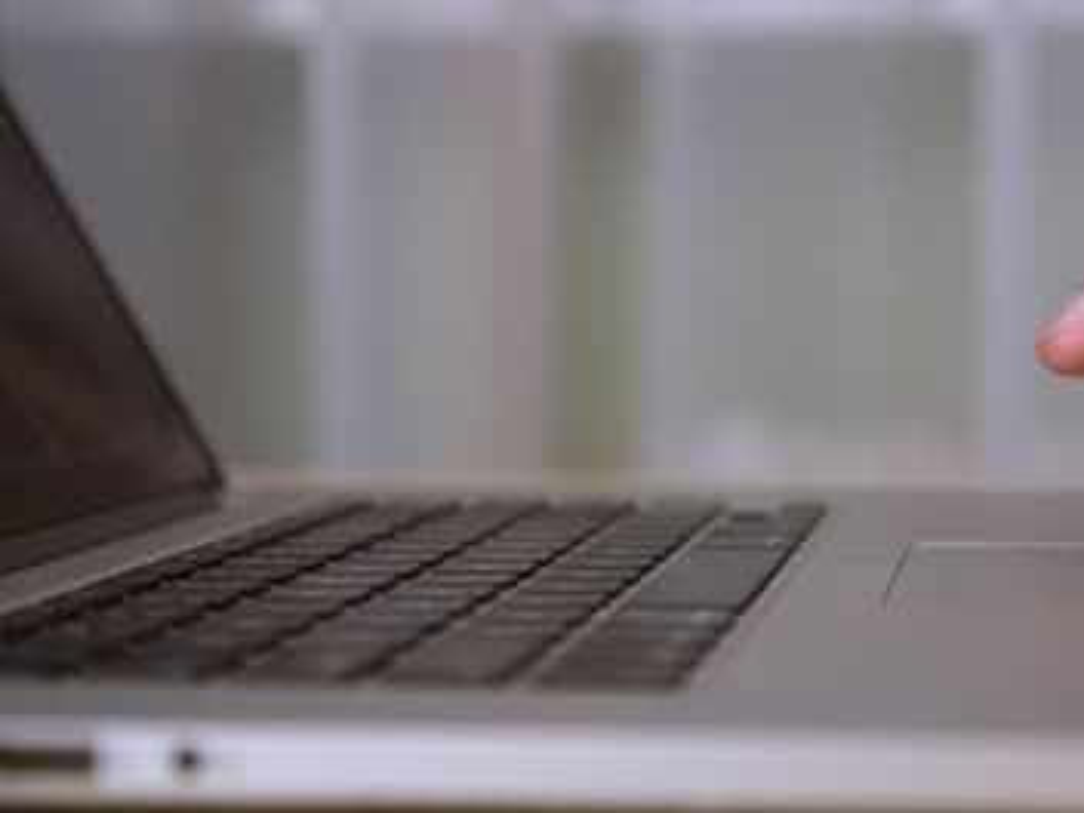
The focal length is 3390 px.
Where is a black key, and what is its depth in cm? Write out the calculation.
Location: (709, 577)
Opposite edges: (626, 602), (783, 562)
Apparent size = √((783 - 626)² + (602 - 562)²) = 162 px
Physical size ≈ 2.5 cm
Distance from the camera = focal length · physical size / apparent size = 3390 · 2.5 / 162 = 52.3 cm
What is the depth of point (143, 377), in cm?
69.7
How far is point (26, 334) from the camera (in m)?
0.65
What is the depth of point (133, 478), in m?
0.66
